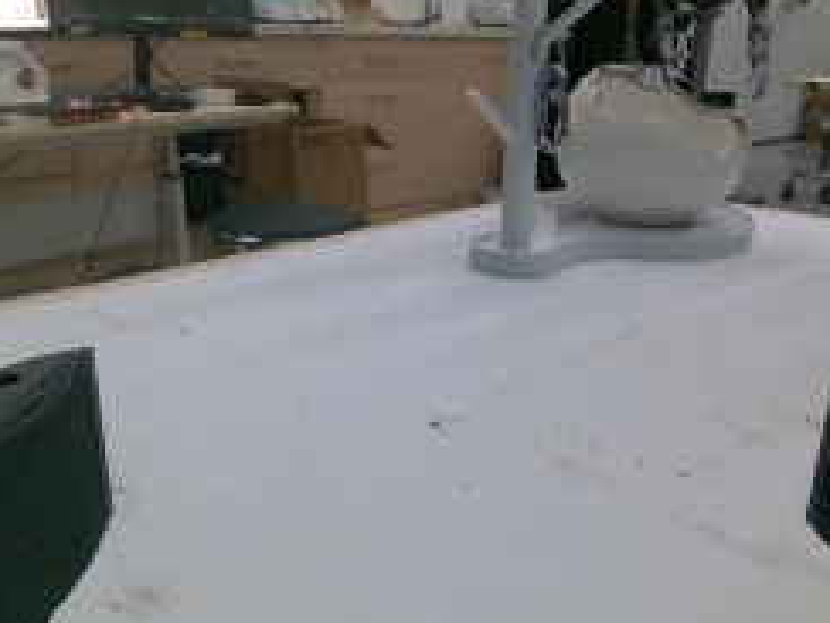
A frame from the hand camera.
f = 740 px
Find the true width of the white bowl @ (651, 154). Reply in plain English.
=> The real-world width of the white bowl @ (651, 154) is close to 11.7 cm.
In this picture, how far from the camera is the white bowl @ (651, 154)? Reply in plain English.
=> The depth at the white bowl @ (651, 154) is 49.0 cm.
